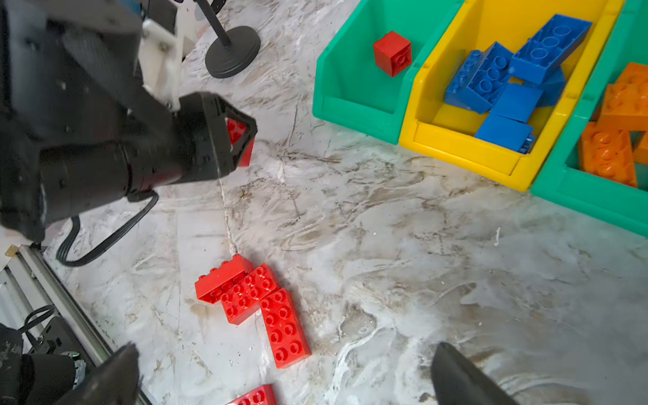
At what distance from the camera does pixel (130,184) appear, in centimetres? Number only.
18.1
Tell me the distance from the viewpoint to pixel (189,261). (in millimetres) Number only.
382
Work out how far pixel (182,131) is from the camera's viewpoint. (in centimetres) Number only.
21.6
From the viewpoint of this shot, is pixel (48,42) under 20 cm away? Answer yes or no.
yes
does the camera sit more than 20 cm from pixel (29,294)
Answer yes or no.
yes
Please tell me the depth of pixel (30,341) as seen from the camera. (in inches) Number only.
14.6
